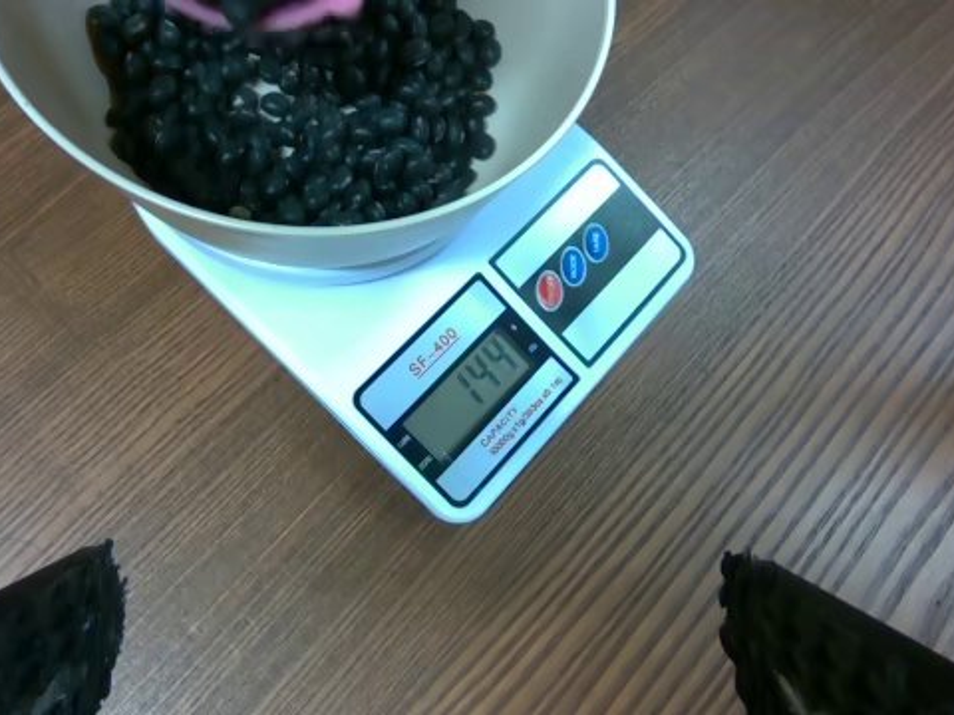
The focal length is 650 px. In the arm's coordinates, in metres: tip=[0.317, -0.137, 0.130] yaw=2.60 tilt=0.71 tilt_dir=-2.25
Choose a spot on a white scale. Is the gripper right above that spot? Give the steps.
White scale: pixel (456, 354)
Going straight down, the gripper lands at: (386, 547)
Error right in the image ≈ 0.023 m
Error up in the image ≈ 0.068 m
Image right, in the arm's axes = (cos(yaw), sin(yaw)) = (cos(2.60), sin(2.60)) = (-0.857, 0.516)
Image up, in the arm's axes = (-sin(yaw), cos(yaw)) = (-0.516, -0.857)
Move = error right × image right + error up × image up = 0.023 × (-0.857, 0.516) + 0.068 × (-0.516, -0.857) = (-0.055, -0.046) m
Goal = tip + move = (0.317, -0.137) + (-0.055, -0.046) = (0.262, -0.183) m
Distance to move = √((-0.055)² + (-0.046)²) = 0.072 m
Lined up (within 0.02 m)? 0.072 ≥ 0.02, so no
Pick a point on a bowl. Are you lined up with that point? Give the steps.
Bowl: pixel (30, 30)
Going straight down, the gripper lands at: (386, 547)
Error right in the image ≈ -0.101 m
Error up in the image ≈ 0.134 m
Image right, in the arm's axes = (cos(yaw), sin(yaw)) = (cos(2.60), sin(2.60)) = (-0.857, 0.516)
Image up, in the arm's axes = (-sin(yaw), cos(yaw)) = (-0.516, -0.857)
Move = error right × image right + error up × image up = -0.101 × (-0.857, 0.516) + 0.134 × (-0.516, -0.857) = (0.017, -0.167) m
Goal = tip + move = (0.317, -0.137) + (0.017, -0.167) = (0.334, -0.304) m
Distance to move = √(0.017² + (-0.167)²) = 0.168 m
Lined up (within 0.02 m)? 0.168 ≥ 0.02, so no
